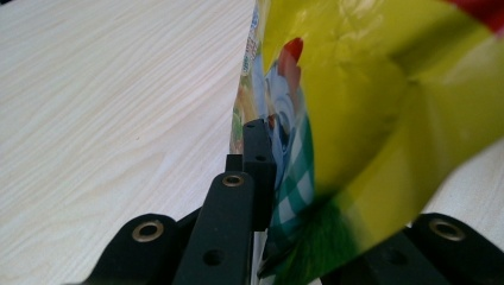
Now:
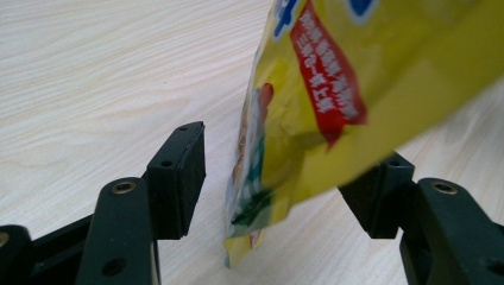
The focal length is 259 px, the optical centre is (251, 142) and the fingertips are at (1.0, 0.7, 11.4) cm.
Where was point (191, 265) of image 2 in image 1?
out of view
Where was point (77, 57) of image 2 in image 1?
[50, 133]
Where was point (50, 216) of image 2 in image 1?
out of view
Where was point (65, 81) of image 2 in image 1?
[41, 166]
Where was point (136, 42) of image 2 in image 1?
[104, 96]
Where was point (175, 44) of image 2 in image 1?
[144, 86]
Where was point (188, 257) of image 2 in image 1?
out of view
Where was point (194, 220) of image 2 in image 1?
out of view
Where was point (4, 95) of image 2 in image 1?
out of view
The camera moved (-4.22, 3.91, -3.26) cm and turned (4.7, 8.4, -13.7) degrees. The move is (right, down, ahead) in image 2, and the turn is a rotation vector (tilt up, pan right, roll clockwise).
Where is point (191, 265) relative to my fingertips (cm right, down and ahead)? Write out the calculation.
Match in image 1: out of view, so can't triangulate
Depth by eye: about 13.9 cm
Right of the camera = (x - centre x) * depth / focal length = (191 - 251) * 13.9 / 259 = -3.2 cm
Down from the camera = (y - centre y) * depth / focal length = (265 - 142) * 13.9 / 259 = 6.6 cm
Offset = (right, down, depth) - fingertips = (-3.2, 6.6, 13.9) - (1.0, 0.7, 11.4) = (-4.2, 5.9, 2.5) cm
Would the fingertips close on that exact spot? no
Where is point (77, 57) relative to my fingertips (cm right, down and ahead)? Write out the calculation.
Match in image 1: (50, 133)
Lens distortion: small
Corrected for the turn = (50, 133) rotated by (-4.7, -8.4, 13.7) degrees = (-10, 96)
Disparity in x = -10 - 77 = -87 px
Pixels from centre = -10 - 251 = -261 px
Depth = (focal length * move right - pixels from centre * move ahead) / disparity = (259 * (-4.22) - (-261) * (-3.26)) / (-87) = (-1092.98 - 850.86) / (-87) = -1943.84 / (-87) = 22.3 cm
Right of the camera: about -15.2 cm
Down from the camera: about -7.4 cm
Offset = (right, down, depth) - fingertips = (-15.2, -7.4, 22.3) - (1.0, 0.7, 11.4) = (-16.2, -8.1, 10.9) cm
Would the fingertips close on that exact spot? no
